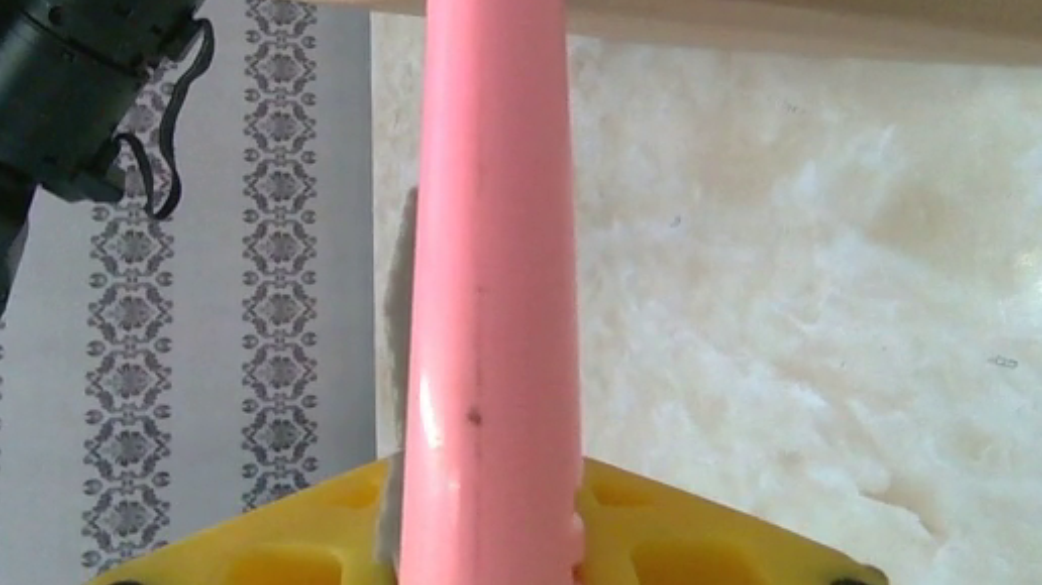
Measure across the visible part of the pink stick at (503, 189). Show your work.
Real size ≈ 1.1 cm
Opposite edges: (421, 189), (572, 189)
Size in the image = 572 - 421 = 151 px
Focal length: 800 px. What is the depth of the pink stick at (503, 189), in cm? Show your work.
Distance from the camera = focal length × real size / size in the image = 800 × 1.1 / 151 = 5.8 cm
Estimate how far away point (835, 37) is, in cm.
16.6
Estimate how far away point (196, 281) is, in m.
0.739
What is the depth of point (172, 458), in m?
0.710
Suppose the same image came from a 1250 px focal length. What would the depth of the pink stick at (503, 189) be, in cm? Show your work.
Distance from the camera = focal length × real size / size in the image = 1250 × 1.1 / 151 = 9.1 cm
